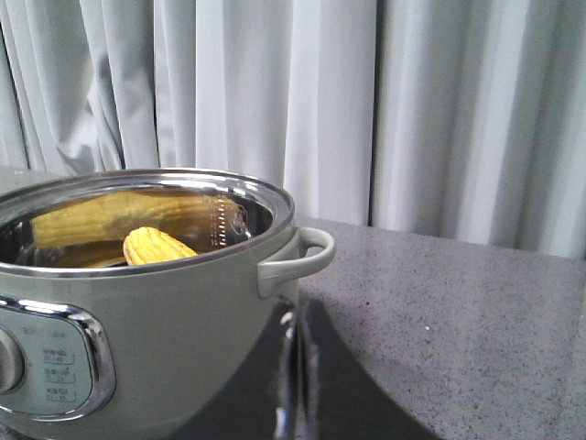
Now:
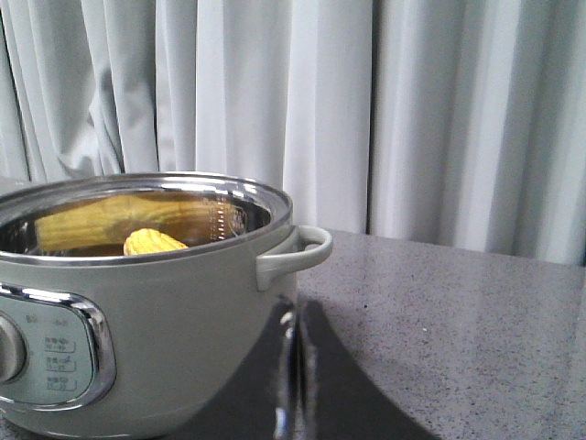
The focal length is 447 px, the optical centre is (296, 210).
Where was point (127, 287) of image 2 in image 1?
[126, 298]
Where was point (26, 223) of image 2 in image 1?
[21, 222]
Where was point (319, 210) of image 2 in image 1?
[320, 202]
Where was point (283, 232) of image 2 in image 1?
[285, 235]
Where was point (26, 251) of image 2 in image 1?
[21, 250]
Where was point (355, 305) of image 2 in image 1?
[357, 302]
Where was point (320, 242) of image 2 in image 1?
[323, 245]
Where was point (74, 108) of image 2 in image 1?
[72, 96]
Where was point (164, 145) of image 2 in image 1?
[164, 133]
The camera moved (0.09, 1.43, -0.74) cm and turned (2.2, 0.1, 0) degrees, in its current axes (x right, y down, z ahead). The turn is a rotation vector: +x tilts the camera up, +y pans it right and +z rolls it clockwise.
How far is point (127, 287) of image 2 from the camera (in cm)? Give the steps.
Same point in image 1: (126, 298)
Lens distortion: small
With the camera's turn undone = (126, 298) rotated by (-2.2, -0.1, 0) degrees = (124, 316)
Parallax in y = 316 - 287 = 29 px
Pixels from centre = 316 - 210 = 106 px
Depth = (focal length * move down - pixels from centre * move ahead) / parallax = (447 * 1.43 - 106 * (-0.74)) / 29 = (639.21 - (-78.44)) / 29 = 717.65 / 29 = 24.7 cm
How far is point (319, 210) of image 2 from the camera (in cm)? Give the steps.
Same point in image 1: (320, 202)
Lens distortion: small
With the camera's turn undone = (320, 202) rotated by (-2.2, -0.1, 0) degrees = (319, 219)
Parallax in y = 219 - 210 = 9 px, too small to triangulate
Depth ≈ 73.2 cm
